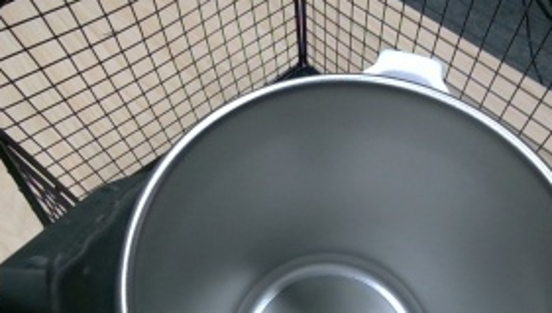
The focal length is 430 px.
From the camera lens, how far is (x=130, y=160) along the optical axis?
325mm

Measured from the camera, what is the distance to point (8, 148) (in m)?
0.23

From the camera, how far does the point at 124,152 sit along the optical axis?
1.060 feet

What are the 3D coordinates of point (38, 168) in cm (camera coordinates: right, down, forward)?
(-13.4, 0.7, 25.3)

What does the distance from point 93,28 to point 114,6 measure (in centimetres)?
3.3

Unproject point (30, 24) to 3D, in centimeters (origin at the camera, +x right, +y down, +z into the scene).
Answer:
(-22.8, -12.3, 42.0)

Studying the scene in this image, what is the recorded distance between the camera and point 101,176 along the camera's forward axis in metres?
0.32

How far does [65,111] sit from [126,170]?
84 millimetres

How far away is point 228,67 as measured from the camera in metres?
0.37

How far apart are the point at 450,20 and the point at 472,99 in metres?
1.04

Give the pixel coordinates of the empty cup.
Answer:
[360,252]

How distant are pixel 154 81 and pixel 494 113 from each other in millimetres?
277

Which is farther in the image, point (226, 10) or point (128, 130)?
point (226, 10)

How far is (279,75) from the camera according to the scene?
36.1 centimetres

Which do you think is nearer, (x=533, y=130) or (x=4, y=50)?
(x=533, y=130)

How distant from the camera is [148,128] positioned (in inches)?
13.31

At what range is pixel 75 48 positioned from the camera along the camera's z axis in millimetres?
397
